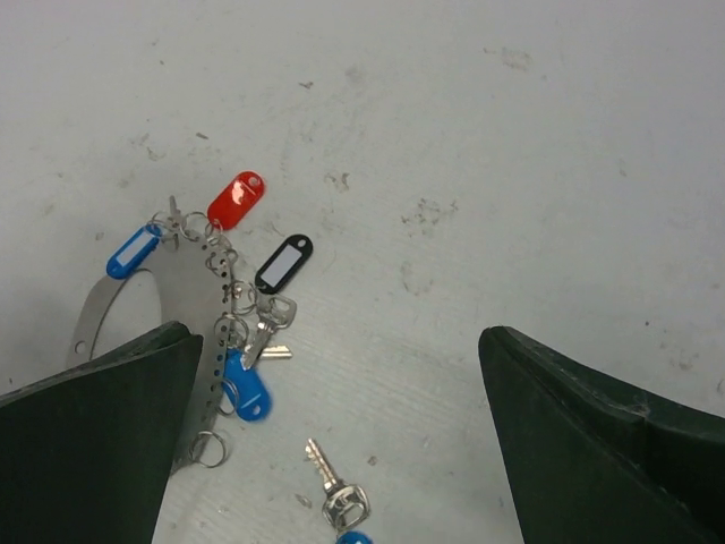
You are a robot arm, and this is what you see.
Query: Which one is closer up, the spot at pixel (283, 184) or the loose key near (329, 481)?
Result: The loose key near (329, 481).
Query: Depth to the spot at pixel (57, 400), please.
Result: About 8.5cm.
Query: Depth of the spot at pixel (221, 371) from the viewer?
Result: About 30.7cm.
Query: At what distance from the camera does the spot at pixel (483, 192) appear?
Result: About 33.0cm.
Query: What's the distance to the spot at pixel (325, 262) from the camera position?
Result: About 32.8cm.
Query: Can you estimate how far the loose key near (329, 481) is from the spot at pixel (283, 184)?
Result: About 20.2cm.
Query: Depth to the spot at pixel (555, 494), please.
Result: About 9.7cm.
